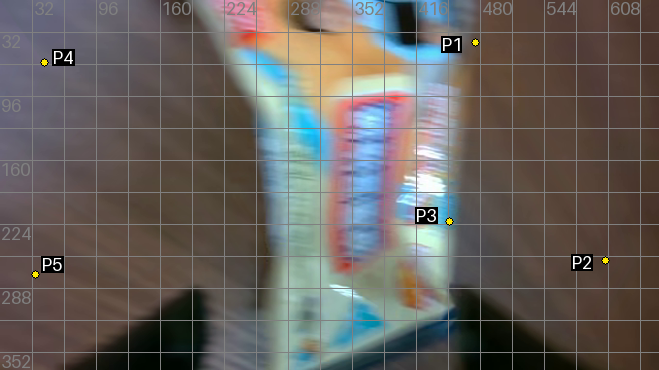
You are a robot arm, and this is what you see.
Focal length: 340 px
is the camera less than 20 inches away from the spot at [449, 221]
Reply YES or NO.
YES
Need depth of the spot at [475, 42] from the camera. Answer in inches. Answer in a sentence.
The z-distance from the camera to the spot at [475, 42] is 7.0 inches.
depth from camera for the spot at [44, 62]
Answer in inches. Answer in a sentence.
The spot at [44, 62] has a depth from the camera of 5.4 inches.
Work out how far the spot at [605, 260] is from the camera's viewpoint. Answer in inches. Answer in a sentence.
The distance from the camera to the spot at [605, 260] is 10.1 inches.
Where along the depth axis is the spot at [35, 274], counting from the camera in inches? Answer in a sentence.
As far as I can tell, the spot at [35, 274] is 6.5 inches from the camera.
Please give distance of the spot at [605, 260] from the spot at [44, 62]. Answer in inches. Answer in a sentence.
Going straight from the spot at [605, 260] to the spot at [44, 62] covers 14.5 inches.
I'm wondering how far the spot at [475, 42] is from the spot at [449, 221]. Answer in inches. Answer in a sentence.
In the real scene, the spot at [449, 221] and the spot at [475, 42] are separated by 4.1 inches, point to point.
